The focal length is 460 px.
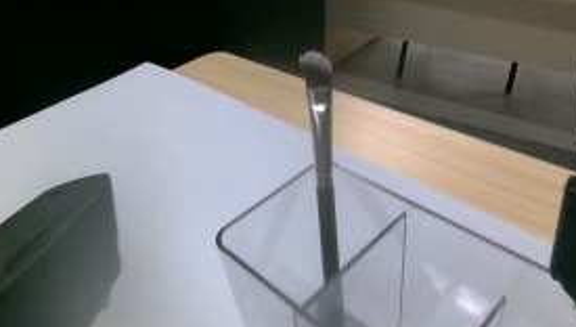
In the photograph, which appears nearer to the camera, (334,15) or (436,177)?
(436,177)

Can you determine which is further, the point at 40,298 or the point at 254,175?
the point at 254,175

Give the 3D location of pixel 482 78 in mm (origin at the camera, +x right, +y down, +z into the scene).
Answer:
(751, -327, 1740)

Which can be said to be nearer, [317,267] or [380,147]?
[317,267]

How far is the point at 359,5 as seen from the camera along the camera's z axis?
1.576 m

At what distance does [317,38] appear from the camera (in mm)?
1327

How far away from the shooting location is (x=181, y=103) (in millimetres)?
458

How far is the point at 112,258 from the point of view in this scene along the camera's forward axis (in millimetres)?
87

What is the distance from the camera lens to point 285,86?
1.661ft

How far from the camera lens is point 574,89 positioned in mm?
1595

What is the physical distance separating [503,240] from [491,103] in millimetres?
1473

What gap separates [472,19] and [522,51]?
0.557 ft

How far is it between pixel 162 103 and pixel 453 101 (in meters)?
1.393

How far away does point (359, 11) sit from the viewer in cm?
159.1

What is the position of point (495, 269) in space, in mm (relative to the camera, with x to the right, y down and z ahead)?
(69, 35, 150)

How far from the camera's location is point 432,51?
1.972 meters

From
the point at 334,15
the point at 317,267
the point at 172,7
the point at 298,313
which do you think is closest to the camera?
the point at 298,313

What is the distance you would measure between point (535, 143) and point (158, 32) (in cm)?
115.2

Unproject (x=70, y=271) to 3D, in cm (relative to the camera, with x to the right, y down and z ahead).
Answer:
(-3.5, 1.7, 7.3)

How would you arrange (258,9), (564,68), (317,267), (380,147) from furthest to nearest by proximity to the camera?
(564,68) → (258,9) → (380,147) → (317,267)

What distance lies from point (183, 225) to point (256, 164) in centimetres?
7.8

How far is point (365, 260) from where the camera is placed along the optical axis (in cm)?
15.8

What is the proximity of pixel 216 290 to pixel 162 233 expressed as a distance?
2.65 inches
